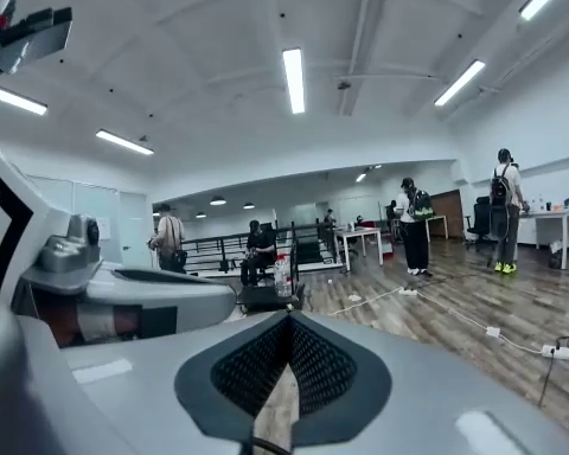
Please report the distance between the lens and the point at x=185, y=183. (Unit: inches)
160.7 inches.
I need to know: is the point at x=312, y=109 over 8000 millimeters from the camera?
No.
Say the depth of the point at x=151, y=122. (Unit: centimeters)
302.6 centimeters.
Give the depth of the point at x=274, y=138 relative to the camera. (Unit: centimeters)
376.1 centimeters.
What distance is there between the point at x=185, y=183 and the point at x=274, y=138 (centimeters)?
243.0 centimeters.
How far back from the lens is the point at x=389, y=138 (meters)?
3.395 meters.
